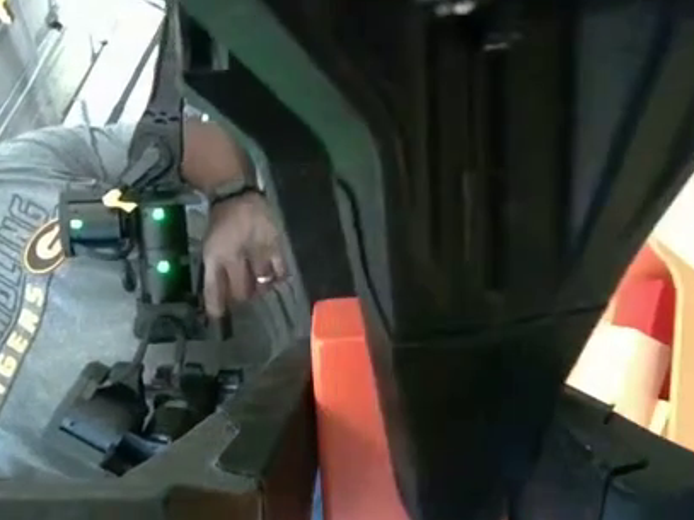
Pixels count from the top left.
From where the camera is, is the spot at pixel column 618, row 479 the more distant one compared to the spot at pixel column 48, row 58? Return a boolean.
false
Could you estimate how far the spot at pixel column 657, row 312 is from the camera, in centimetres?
28.3
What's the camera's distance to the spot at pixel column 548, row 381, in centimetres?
6.8
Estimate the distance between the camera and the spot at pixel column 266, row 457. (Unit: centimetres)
6.3
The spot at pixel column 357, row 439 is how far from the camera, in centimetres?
8.2
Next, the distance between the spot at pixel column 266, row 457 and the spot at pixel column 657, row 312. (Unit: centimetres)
27.8
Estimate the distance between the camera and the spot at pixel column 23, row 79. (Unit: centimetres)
417.2
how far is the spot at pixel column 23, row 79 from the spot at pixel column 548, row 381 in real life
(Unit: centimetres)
500.1
